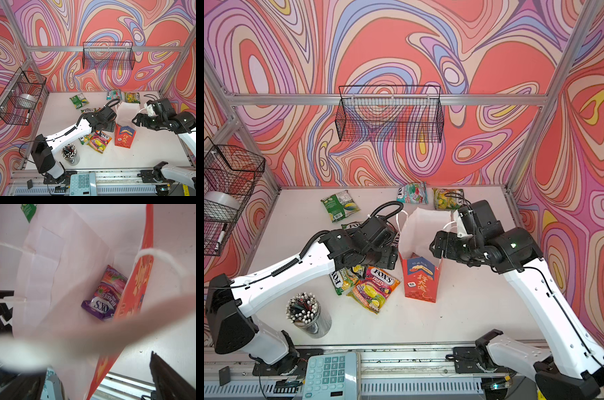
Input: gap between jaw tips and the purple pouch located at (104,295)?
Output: Around 0.201 m to the purple pouch located at (104,295).
